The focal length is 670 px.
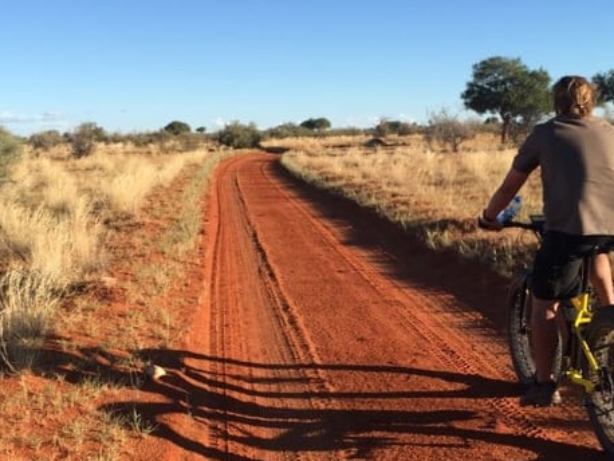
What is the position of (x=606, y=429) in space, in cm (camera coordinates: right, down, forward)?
(175, 116, 373)

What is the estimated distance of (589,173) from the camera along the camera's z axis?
11.7 ft

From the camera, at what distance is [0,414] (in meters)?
4.48

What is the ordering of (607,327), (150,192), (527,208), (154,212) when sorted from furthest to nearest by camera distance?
(150,192) > (154,212) > (527,208) > (607,327)

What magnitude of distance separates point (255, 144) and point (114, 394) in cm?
7325

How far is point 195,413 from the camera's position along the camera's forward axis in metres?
4.75

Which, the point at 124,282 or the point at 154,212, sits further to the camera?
the point at 154,212

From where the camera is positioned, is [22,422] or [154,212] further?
[154,212]

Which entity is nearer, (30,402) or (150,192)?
(30,402)

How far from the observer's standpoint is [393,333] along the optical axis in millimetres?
6334

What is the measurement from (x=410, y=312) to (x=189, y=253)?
184 inches

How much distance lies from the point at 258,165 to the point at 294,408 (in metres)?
32.6

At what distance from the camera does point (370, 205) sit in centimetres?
1506

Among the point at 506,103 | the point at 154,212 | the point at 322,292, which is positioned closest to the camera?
the point at 322,292

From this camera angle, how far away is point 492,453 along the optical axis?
3.88 meters

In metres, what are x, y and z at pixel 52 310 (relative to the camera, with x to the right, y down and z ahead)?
(-2.45, 0.78, 6.58)

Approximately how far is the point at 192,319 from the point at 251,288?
1538 millimetres

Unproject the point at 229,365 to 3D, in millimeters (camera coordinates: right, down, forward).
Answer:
(-658, 1161, 5713)

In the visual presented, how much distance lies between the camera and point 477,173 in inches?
802

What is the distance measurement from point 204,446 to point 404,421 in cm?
133

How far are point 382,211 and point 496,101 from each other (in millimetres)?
40742

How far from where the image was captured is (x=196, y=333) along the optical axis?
660cm

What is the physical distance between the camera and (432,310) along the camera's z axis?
23.4ft
